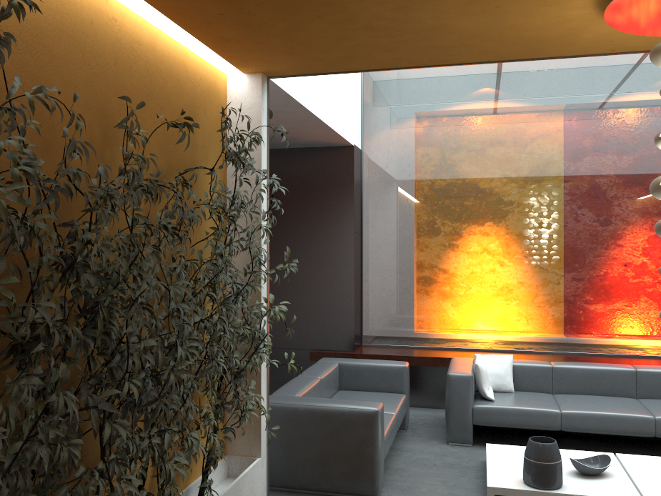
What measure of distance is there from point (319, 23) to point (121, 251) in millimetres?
1658

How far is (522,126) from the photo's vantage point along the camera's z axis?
740cm

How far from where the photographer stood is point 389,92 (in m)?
7.75

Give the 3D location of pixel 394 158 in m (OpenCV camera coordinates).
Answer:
(0.78, -1.09, 7.74)

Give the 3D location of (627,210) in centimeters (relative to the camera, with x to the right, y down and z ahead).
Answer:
(332, -42, 714)

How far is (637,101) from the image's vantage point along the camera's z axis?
7117mm

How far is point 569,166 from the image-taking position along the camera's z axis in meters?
7.28

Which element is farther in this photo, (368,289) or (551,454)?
(368,289)

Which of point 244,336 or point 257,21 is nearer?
point 257,21

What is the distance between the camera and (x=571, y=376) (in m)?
6.25

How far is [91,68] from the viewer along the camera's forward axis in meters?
2.80

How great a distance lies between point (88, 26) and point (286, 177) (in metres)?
4.80

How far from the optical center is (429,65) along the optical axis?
4.12 metres

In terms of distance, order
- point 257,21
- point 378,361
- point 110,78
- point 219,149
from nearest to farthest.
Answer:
point 110,78 → point 257,21 → point 219,149 → point 378,361

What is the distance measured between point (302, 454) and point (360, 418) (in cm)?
52

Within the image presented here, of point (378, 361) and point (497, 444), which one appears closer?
point (497, 444)

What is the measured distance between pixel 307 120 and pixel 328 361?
2.39 meters

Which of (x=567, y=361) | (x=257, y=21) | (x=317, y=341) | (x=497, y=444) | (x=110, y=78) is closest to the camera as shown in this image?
(x=110, y=78)

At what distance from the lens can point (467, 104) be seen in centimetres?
754

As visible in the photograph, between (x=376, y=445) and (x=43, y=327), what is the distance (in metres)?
3.09

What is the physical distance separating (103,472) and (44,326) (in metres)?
1.22

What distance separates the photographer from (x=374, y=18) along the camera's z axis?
326 cm

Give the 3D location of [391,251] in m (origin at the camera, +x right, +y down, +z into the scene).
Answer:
(0.75, 0.04, 7.75)
